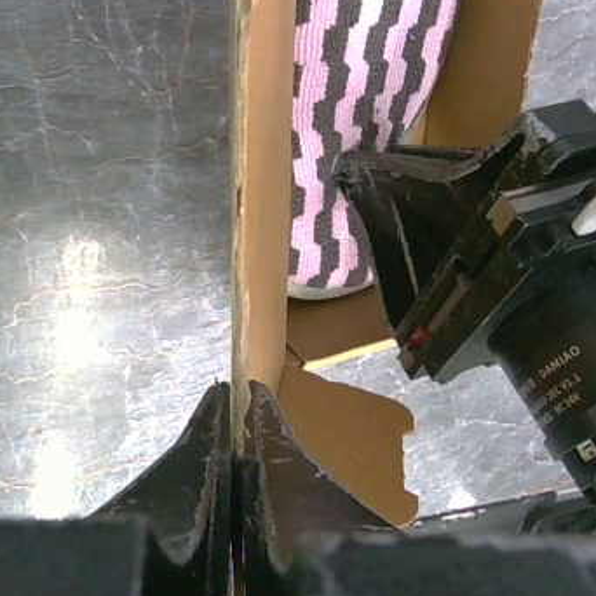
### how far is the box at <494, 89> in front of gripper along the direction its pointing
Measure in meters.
0.151

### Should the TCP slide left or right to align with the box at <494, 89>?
right

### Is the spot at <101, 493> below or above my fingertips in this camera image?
below

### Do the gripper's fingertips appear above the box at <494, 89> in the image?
no

